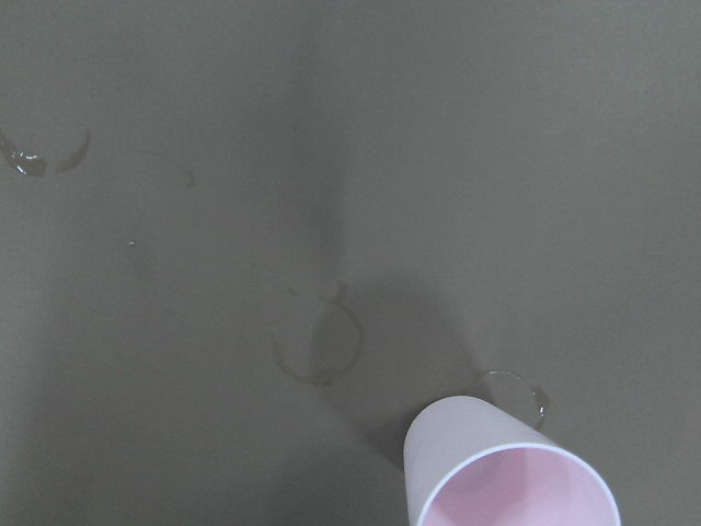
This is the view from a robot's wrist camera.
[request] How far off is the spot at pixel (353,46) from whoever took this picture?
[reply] 250 mm
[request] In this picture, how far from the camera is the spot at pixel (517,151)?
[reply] 258 mm
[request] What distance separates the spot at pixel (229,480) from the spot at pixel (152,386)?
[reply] 62 mm
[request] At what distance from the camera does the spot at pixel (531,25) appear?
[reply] 254 mm
